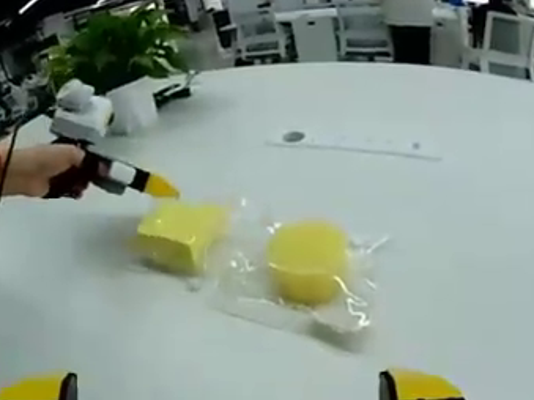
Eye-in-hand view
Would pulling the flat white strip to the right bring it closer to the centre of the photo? No
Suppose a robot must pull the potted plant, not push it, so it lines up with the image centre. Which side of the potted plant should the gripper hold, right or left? Right
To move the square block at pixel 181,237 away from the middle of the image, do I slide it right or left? Left
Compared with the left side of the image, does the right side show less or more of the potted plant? Less
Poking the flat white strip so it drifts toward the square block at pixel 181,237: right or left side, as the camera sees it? Right
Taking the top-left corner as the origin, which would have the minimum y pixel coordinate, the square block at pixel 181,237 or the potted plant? The potted plant
